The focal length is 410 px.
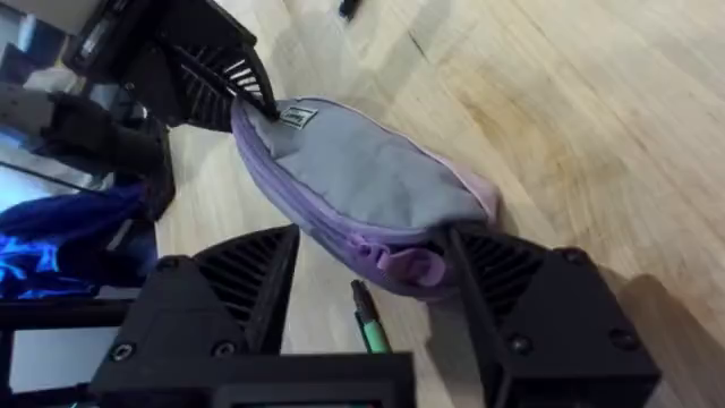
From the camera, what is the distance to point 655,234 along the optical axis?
0.624 feet

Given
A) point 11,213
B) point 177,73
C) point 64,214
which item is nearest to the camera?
point 177,73

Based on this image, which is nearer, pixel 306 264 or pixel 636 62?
pixel 636 62

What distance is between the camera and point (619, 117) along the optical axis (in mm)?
209

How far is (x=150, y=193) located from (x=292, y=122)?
402mm

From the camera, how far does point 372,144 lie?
24.4 centimetres

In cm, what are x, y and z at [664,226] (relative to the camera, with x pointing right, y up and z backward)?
(13.5, -1.3, -18.8)

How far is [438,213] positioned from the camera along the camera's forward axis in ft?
0.669

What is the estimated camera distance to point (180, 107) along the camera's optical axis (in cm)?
29.1

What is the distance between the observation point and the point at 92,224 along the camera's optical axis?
4.797 feet

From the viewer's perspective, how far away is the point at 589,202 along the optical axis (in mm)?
211

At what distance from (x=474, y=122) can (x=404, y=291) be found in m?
0.124

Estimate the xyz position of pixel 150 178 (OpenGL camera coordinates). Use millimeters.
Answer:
(-321, 29, -613)

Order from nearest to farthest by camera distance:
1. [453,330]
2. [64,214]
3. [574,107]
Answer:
[574,107]
[453,330]
[64,214]

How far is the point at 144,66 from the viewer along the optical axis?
0.929 ft

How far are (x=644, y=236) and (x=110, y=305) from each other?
0.507m

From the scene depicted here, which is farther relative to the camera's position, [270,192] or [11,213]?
[11,213]

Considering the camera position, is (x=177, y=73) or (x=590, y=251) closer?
(x=590, y=251)

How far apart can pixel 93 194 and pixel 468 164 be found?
5.191 feet

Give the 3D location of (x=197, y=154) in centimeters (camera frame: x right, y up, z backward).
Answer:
(-22.4, 5.8, -54.8)

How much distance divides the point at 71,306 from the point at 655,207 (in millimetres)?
522

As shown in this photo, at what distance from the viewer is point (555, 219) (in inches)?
8.72

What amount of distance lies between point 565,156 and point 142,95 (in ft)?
0.908
